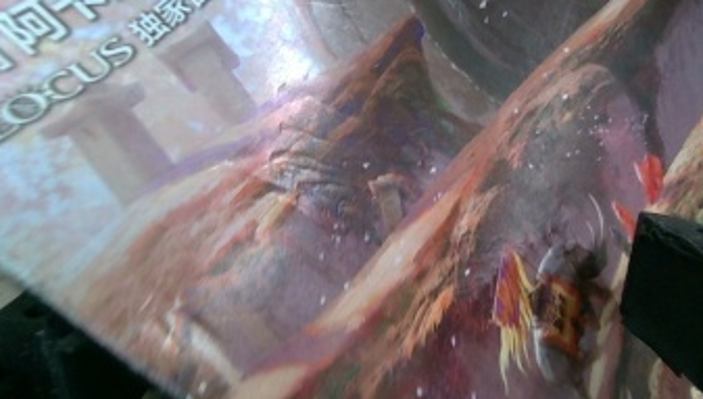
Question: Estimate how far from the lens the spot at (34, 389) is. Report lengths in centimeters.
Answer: 6 cm.

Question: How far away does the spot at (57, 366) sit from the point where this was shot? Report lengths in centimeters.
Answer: 6 cm.

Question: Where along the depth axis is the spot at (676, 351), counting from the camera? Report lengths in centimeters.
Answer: 8 cm.

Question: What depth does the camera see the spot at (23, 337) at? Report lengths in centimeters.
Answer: 6 cm.

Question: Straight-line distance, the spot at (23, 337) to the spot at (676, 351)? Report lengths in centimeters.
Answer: 10 cm.

